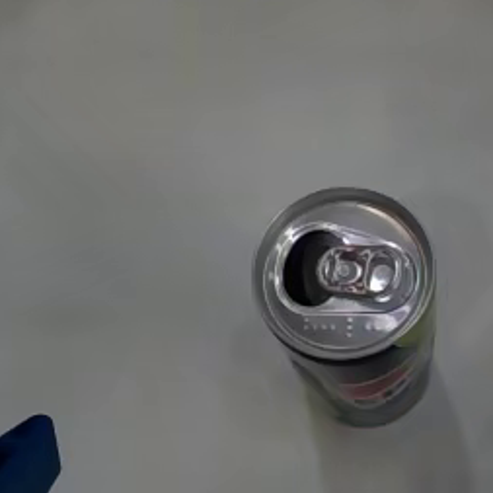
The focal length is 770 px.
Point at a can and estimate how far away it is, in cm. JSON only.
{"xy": [345, 299], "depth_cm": 21.3}
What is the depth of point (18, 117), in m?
0.378
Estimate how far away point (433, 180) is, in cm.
34.5
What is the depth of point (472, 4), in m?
0.385
